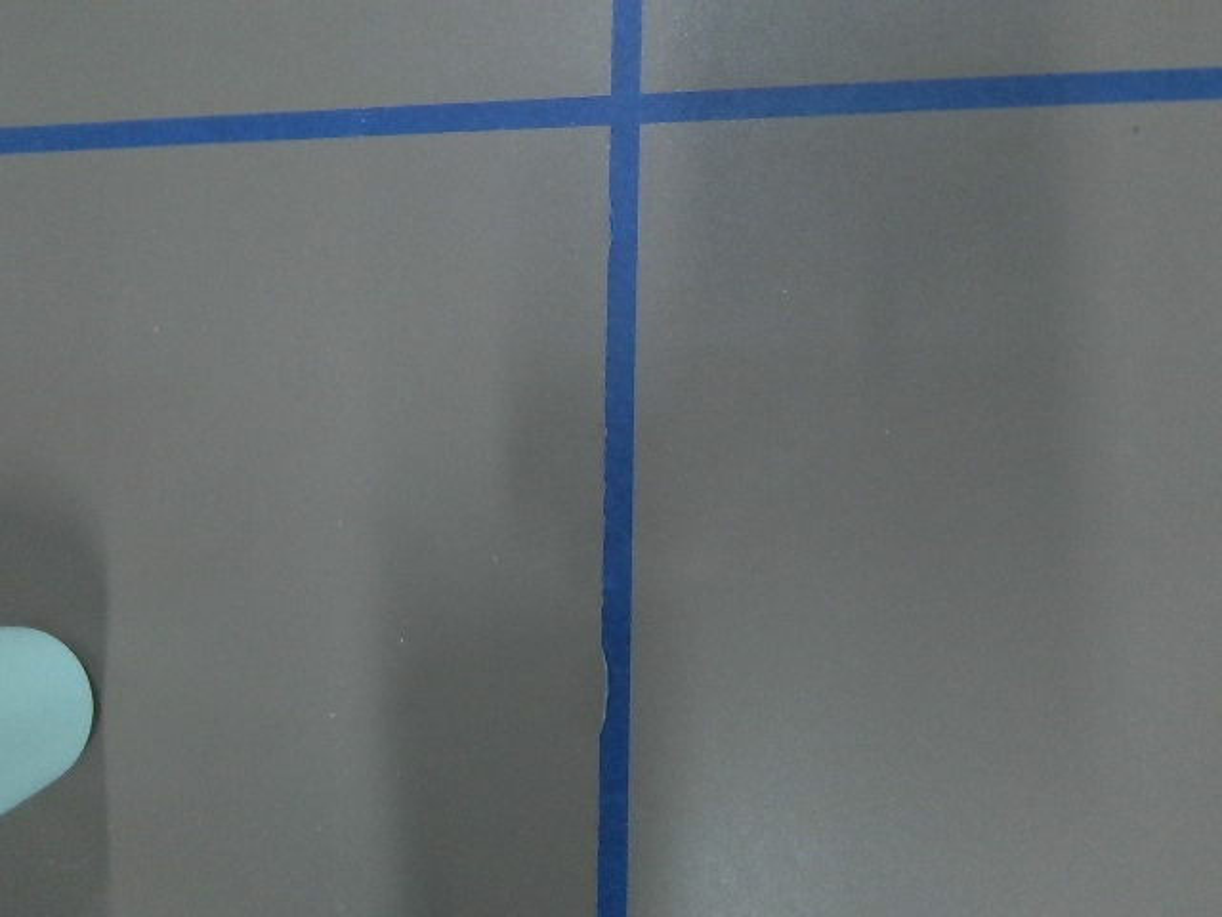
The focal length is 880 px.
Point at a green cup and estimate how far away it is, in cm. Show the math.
Position in the image: (29, 717)
Opposite edges: (47, 635), (47, 788)
Size in pixels = 788 − 635 = 153 px
Real size ≈ 5.2 cm
Depth = focal length × real size / size in pixels = 880 × 5.2 / 153 = 29.9 cm
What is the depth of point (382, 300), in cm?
30.9
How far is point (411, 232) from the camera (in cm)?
30.9
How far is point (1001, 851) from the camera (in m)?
0.28
